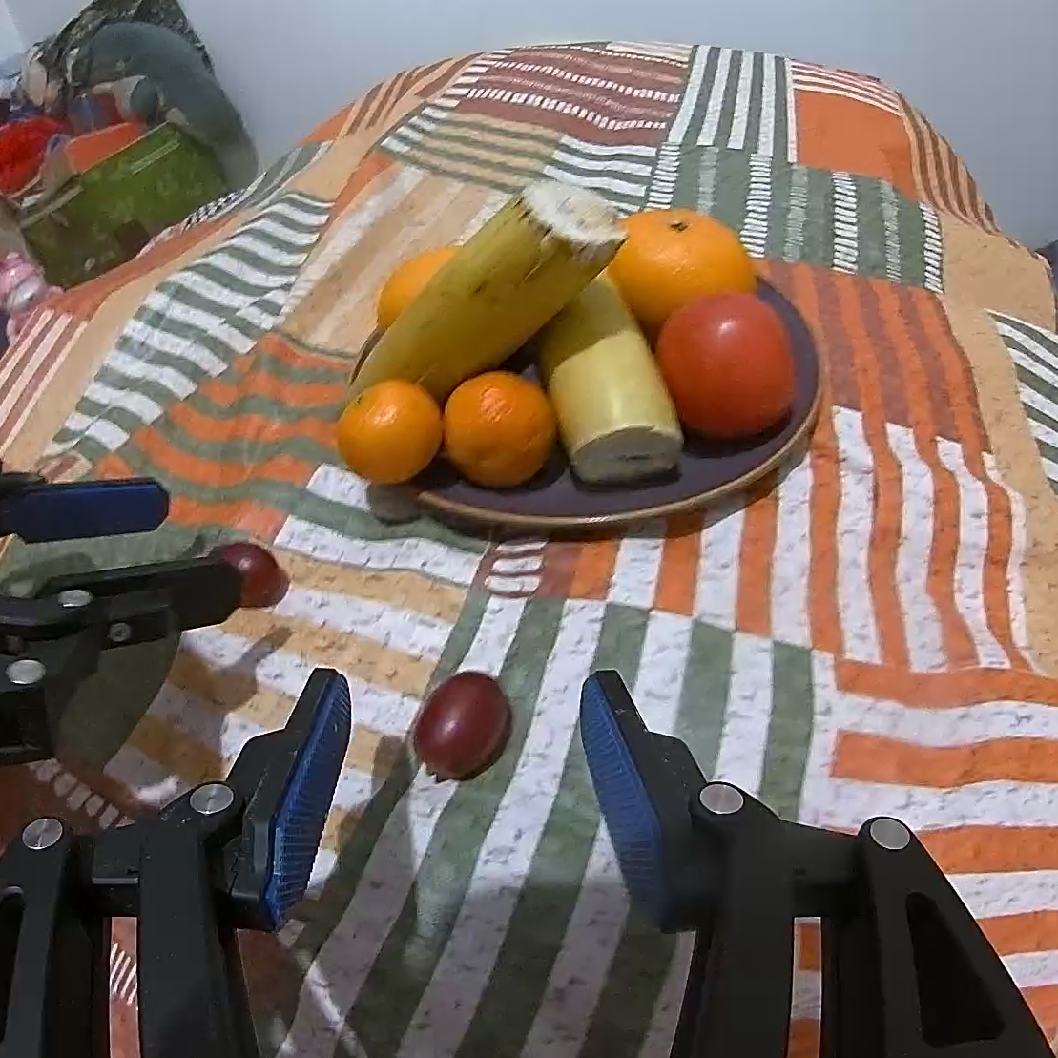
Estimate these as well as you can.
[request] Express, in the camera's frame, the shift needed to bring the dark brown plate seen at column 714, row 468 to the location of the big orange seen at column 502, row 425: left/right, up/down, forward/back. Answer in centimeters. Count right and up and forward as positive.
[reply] -6.8, +1.2, +0.4
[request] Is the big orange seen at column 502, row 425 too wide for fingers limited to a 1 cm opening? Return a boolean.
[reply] true
